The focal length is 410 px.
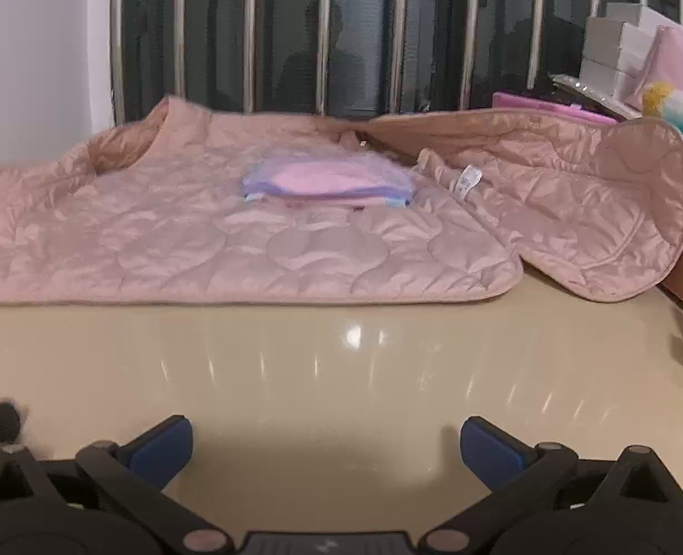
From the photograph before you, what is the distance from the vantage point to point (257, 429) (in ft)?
0.529

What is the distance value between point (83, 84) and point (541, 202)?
36.29 inches

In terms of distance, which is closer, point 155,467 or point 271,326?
point 155,467

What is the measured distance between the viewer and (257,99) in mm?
726

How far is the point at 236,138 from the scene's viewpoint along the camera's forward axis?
2.207 feet

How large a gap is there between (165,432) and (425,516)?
94mm

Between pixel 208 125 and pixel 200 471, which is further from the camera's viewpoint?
pixel 208 125

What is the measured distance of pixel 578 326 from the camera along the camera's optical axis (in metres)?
0.243

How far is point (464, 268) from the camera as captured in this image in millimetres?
286

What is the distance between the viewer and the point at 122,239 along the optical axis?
12.22 inches

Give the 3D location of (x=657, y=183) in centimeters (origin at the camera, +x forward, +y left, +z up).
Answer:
(29.8, -29.7, 9.8)

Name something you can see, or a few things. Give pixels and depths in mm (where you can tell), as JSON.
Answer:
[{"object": "barred dark window", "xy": [385, 14]}, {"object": "pink quilted jacket", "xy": [196, 236], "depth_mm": 317}]

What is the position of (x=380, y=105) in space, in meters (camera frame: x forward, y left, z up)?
(0.759, -0.077, 0.337)

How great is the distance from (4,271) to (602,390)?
0.432m

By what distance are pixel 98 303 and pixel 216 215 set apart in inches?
5.86

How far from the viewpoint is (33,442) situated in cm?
13.5

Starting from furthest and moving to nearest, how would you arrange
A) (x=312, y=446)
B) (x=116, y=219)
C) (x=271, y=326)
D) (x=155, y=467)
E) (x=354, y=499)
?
(x=116, y=219) > (x=271, y=326) > (x=312, y=446) > (x=354, y=499) > (x=155, y=467)

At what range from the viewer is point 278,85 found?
73.1 centimetres
